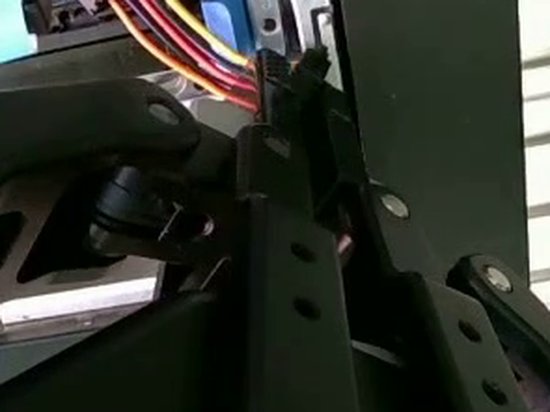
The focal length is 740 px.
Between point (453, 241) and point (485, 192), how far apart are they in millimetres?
14

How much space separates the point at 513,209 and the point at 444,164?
2.2 centimetres

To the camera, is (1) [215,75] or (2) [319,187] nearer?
(2) [319,187]

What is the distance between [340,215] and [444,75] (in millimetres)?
53

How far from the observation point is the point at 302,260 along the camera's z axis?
0.309 feet

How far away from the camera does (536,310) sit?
11.9cm

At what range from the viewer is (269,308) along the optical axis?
0.08 metres

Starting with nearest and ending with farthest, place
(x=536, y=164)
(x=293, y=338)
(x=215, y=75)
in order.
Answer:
(x=293, y=338), (x=215, y=75), (x=536, y=164)

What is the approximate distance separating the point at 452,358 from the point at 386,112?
86 millimetres

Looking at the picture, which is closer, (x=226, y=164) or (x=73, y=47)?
(x=226, y=164)

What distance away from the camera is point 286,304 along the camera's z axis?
8.3cm

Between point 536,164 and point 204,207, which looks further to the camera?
point 536,164

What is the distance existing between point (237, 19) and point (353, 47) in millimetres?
29

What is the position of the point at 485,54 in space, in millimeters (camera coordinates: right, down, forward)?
(45, -33, 160)

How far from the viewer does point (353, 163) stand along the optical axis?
0.14 metres

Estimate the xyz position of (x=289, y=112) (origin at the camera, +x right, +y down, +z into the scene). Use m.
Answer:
(0.003, -0.018, 0.140)

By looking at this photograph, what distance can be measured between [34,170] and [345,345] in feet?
0.14

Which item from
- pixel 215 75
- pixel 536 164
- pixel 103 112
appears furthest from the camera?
pixel 536 164

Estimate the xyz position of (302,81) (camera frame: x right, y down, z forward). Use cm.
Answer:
(0.6, -2.6, 15.4)

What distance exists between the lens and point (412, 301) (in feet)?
0.33

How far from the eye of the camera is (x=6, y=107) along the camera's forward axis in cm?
9.3

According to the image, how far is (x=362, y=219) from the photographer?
0.12 meters

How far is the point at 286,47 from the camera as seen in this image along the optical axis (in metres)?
0.17
